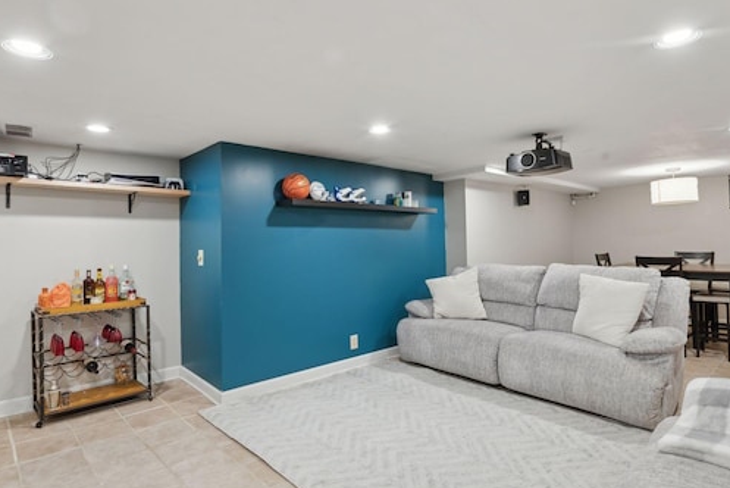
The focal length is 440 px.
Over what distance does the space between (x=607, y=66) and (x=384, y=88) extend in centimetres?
114

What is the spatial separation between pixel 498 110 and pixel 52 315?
3.49m

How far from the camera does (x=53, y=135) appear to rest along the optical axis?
3.28 m

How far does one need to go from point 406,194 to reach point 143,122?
8.75 ft

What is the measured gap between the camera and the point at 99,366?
12.1 ft

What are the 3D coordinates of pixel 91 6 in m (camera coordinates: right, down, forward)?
(-0.98, -0.85, 1.60)

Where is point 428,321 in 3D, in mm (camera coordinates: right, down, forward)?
(625, 768, 4306)

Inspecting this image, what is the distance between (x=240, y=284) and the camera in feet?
11.8

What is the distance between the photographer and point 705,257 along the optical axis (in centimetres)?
546

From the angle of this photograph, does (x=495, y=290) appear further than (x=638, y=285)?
Yes

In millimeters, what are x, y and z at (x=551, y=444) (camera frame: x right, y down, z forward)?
(1152, 1241, 2658)

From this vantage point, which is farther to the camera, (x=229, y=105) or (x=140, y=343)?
(x=140, y=343)

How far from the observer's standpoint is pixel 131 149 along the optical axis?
3743 mm

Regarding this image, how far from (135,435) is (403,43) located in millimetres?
2946

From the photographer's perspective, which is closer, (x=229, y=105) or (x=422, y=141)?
(x=229, y=105)

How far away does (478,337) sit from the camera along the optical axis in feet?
12.4

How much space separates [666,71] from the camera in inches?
90.3

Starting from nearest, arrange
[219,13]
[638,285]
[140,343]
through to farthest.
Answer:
[219,13] < [638,285] < [140,343]

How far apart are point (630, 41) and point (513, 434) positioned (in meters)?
2.31

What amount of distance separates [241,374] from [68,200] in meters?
2.00

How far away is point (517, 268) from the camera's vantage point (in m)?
4.26

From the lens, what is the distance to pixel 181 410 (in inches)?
133

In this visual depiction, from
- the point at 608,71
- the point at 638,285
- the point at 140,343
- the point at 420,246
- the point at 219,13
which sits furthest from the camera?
the point at 420,246
